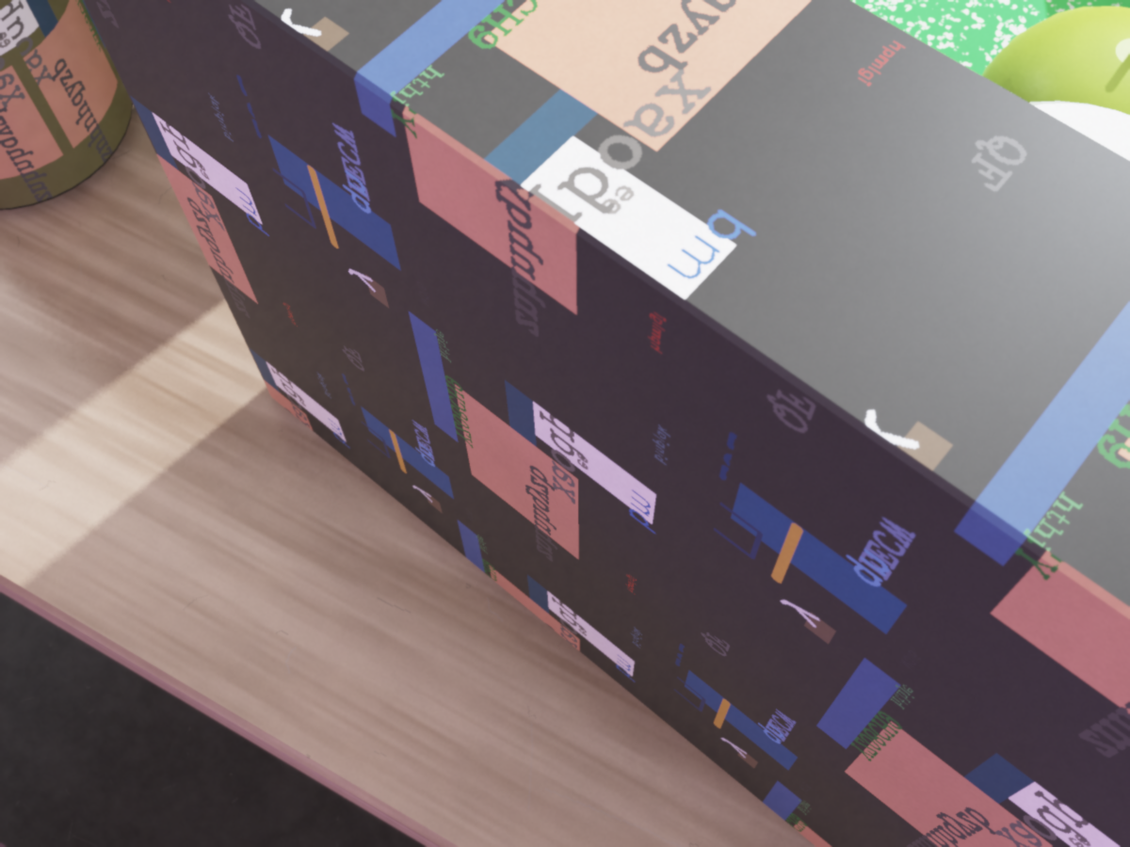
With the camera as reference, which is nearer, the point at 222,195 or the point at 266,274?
the point at 222,195

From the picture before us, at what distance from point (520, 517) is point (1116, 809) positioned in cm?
13.7

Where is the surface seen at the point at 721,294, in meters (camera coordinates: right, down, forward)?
(0.020, -0.016, 0.157)

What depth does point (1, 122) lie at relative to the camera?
0.361 metres

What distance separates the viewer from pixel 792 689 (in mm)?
234

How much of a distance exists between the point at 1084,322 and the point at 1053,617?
0.036 meters

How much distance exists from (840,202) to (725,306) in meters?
0.022

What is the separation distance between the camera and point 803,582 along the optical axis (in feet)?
0.636

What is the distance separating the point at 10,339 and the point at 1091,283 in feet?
1.043

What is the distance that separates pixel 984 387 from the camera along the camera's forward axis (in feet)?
0.495

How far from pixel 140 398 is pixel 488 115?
22.9 cm

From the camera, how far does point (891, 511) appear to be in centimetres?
15.8

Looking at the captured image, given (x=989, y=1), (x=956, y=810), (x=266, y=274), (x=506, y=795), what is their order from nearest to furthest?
(x=956, y=810) < (x=266, y=274) < (x=506, y=795) < (x=989, y=1)

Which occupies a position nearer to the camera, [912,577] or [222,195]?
[912,577]

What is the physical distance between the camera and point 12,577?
0.342 m

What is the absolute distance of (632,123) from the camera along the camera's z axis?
16.9 centimetres

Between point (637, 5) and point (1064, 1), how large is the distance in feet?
1.014

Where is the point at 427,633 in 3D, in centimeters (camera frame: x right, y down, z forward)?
(-3.6, 5.6, 33.3)

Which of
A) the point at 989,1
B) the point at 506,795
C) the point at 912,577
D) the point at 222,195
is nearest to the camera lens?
the point at 912,577

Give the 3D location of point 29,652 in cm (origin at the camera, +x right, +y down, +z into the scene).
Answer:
(-49.7, 21.3, 117.2)

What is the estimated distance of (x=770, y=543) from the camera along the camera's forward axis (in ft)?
0.629

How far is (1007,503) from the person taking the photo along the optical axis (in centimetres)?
14.4
